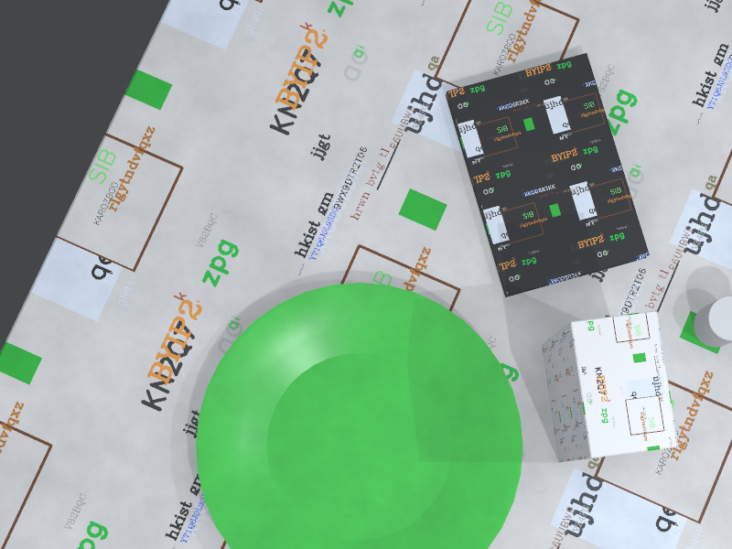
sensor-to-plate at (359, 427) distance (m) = 1.188
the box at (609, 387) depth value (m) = 1.023
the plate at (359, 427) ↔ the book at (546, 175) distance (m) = 0.251
